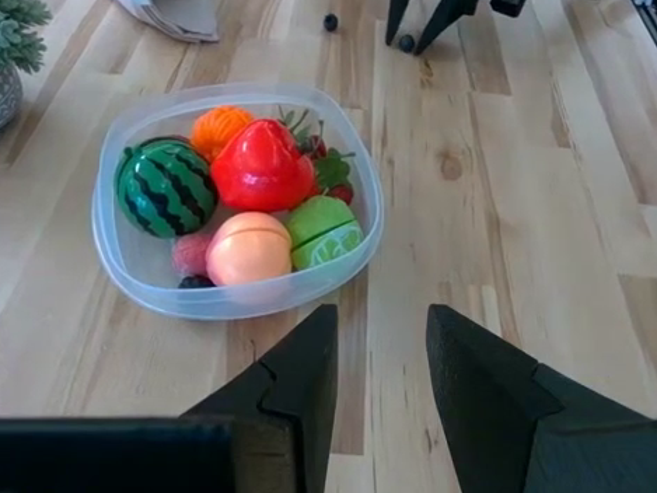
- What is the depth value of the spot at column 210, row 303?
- 26.1 cm
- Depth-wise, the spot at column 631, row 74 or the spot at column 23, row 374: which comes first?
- the spot at column 23, row 374
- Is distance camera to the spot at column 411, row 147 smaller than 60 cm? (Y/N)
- Y
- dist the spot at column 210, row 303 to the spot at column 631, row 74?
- 46.7 cm
